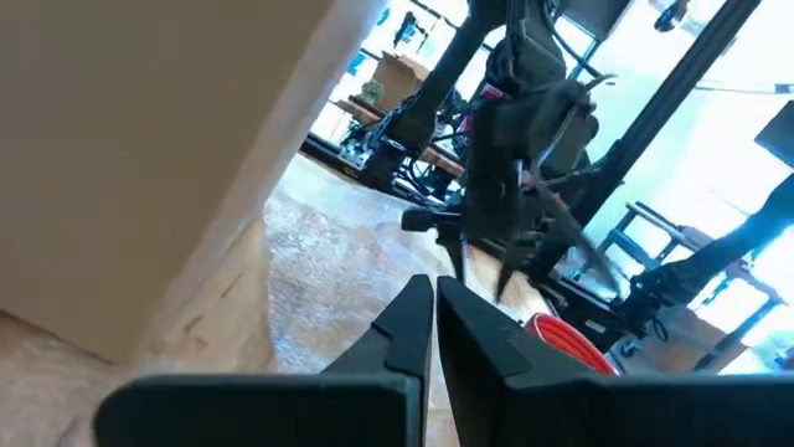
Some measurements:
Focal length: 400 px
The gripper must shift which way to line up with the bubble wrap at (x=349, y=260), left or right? Left.
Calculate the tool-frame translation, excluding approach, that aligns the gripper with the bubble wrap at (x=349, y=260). 69 mm to the left; 135 mm down.
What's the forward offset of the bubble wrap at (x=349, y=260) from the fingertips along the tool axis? Around 318 mm.
